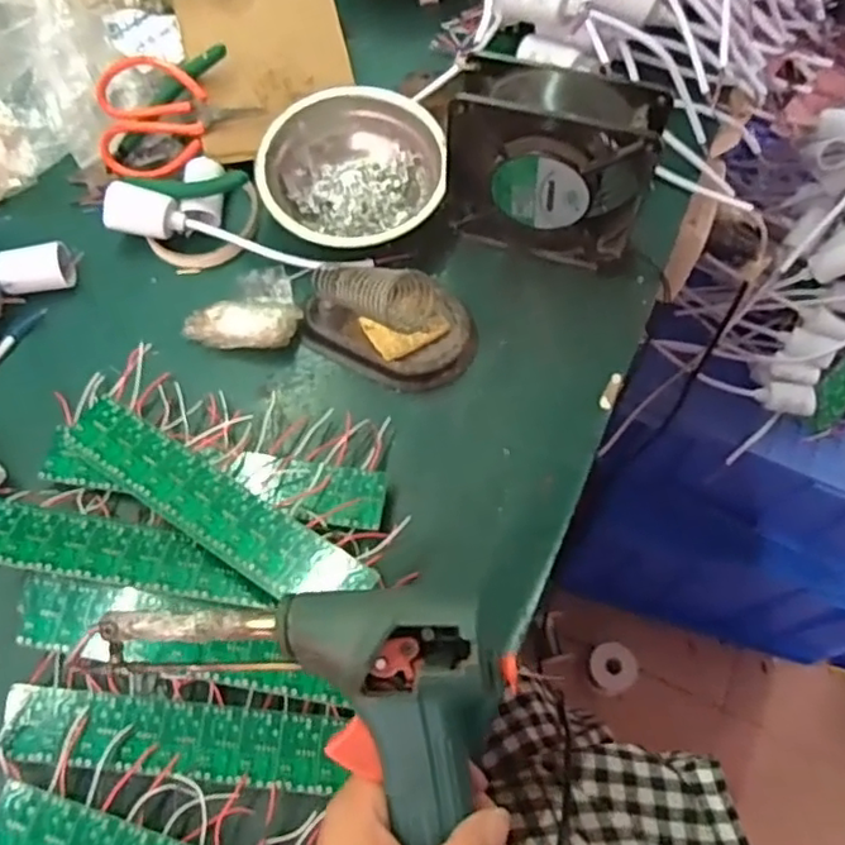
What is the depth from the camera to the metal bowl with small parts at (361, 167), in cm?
50.8
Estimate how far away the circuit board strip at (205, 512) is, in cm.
40.2
